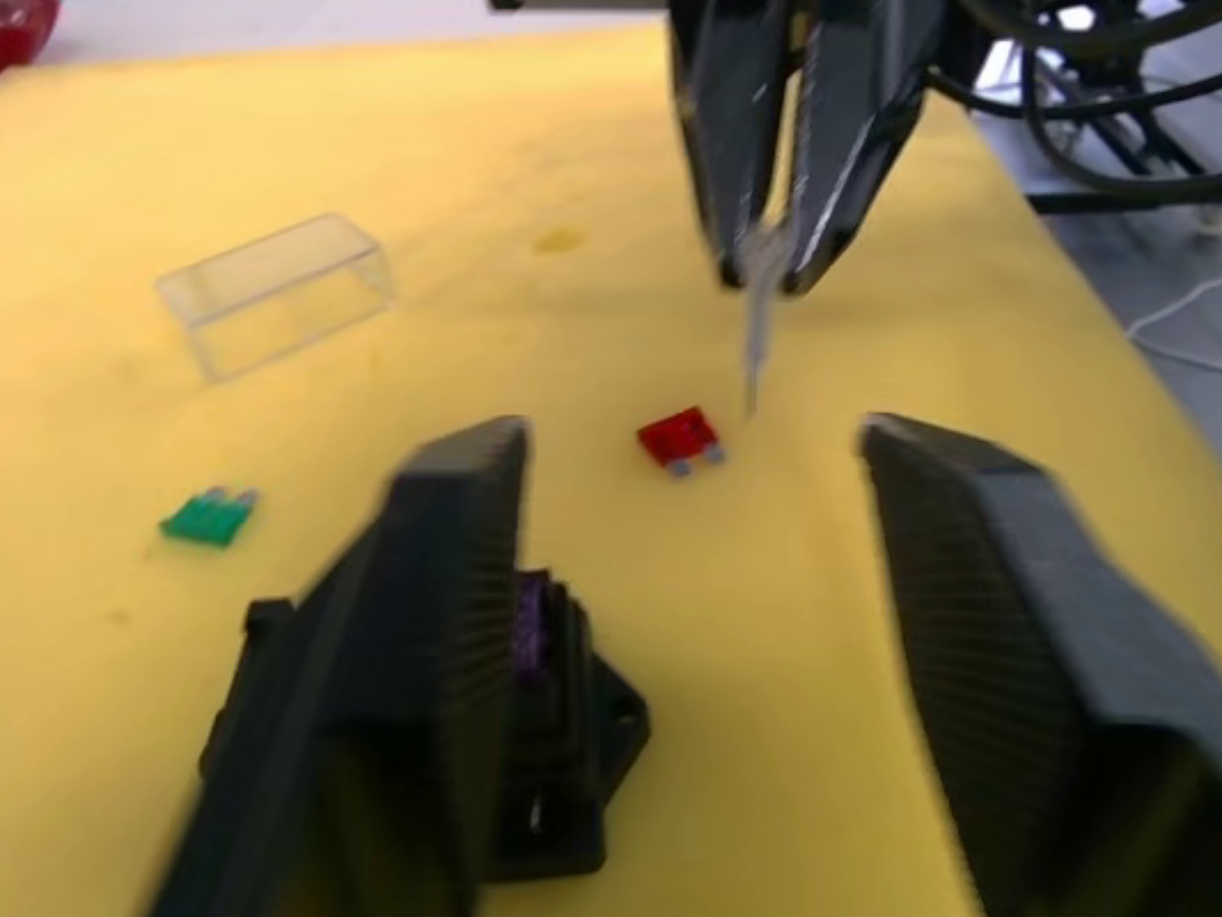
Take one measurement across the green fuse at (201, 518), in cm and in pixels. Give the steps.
Actual size ≈ 2.3 cm
Edges: (163, 518), (248, 518)
Size in pixels = 248 − 163 = 85 px
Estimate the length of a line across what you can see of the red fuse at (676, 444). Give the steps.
Actual size ≈ 1.9 cm
Edges: (651, 456), (712, 428)
Size in pixels = √((712 − 651)² + (456 − 428)²) = 67 px
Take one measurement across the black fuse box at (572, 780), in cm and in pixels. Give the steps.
Actual size ≈ 4.5 cm
Edges: (564, 873), (587, 615)
Size in pixels = √((587 − 564)² + (873 − 615)²) = 259 px
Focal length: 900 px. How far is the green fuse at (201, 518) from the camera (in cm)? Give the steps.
Depth = focal length × actual size / size in pixels = 900 × 2.3 / 85 = 24.4 cm
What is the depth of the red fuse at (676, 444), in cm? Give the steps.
Depth = focal length × actual size / size in pixels = 900 × 1.9 / 67 = 25.5 cm
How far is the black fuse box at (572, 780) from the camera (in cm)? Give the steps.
Depth = focal length × actual size / size in pixels = 900 × 4.5 / 259 = 15.6 cm
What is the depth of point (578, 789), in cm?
15.7
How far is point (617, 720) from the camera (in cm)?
17.5
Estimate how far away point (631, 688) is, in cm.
17.8
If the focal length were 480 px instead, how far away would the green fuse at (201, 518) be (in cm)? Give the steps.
Depth = focal length × actual size / size in pixels = 480 × 2.3 / 85 = 13.0 cm
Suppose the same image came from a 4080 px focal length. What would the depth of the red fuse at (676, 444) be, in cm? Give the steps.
Depth = focal length × actual size / size in pixels = 4080 × 1.9 / 67 = 115.7 cm
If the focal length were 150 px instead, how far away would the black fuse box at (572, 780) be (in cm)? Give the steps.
Depth = focal length × actual size / size in pixels = 150 × 4.5 / 259 = 2.6 cm
